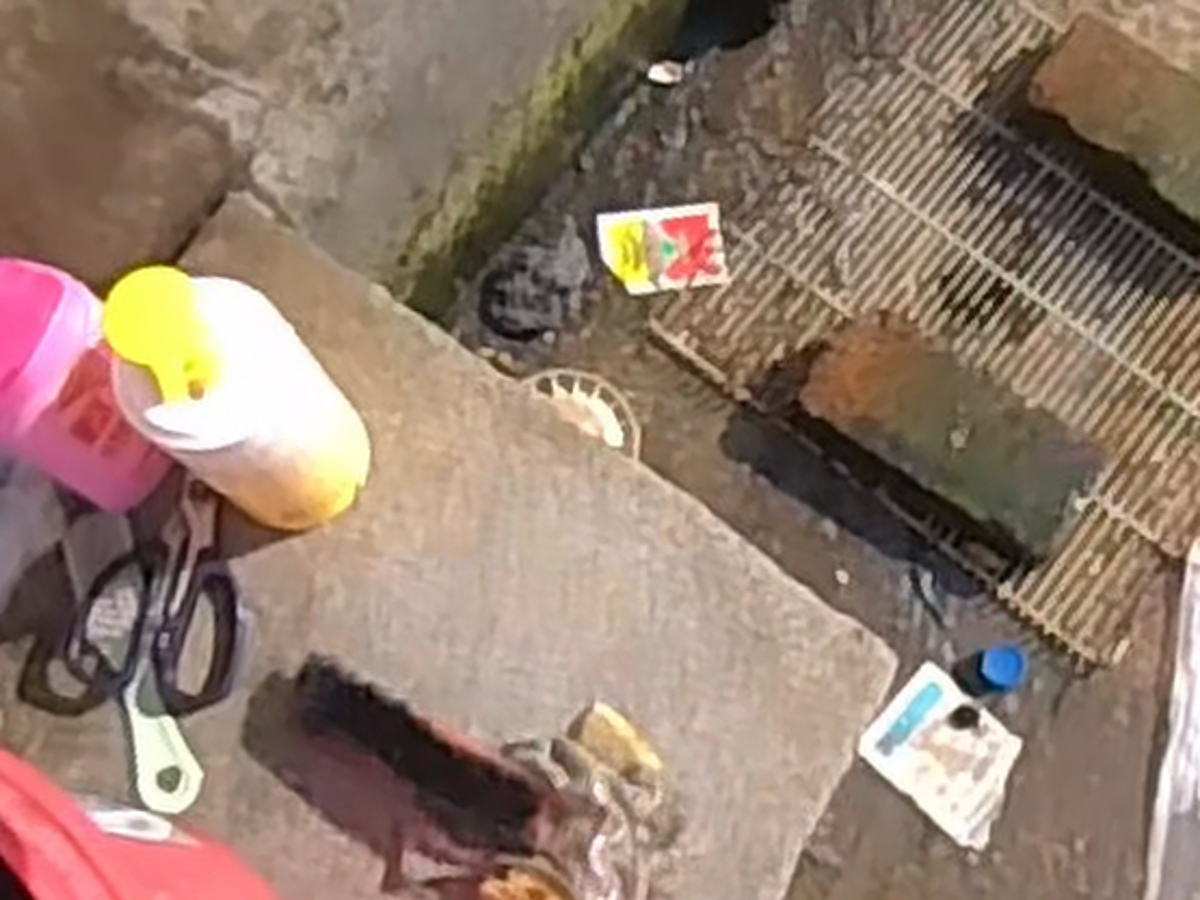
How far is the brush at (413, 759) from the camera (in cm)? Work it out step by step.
Edge pixels: (293, 697), (540, 831)
Actual size across the line of sight ≈ 14.4 cm
Size in the image = sqrt((540 - 293)^2 + (831 - 697)^2) = 281 px
Focal length ≈ 1740 px
Distance from the camera = focal length * actual size / size in the image = 1740 * 14.4 / 281 = 89.2 cm
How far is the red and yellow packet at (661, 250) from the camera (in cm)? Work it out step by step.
Edge pixels: (597, 250), (726, 250)
Actual size across the line of sight ≈ 11.2 cm
Size in the image = 726 - 597 = 129 px
Distance from the camera = focal length * actual size / size in the image = 1740 * 11.2 / 129 = 151.1 cm
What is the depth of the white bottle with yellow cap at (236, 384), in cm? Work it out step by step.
Edge pixels: (125, 273), (332, 522)
Actual size across the line of sight ≈ 15.2 cm
Size in the image = sqrt((332 - 125)^2 + (522 - 273)^2) = 324 px
Distance from the camera = focal length * actual size / size in the image = 1740 * 15.2 / 324 = 81.6 cm
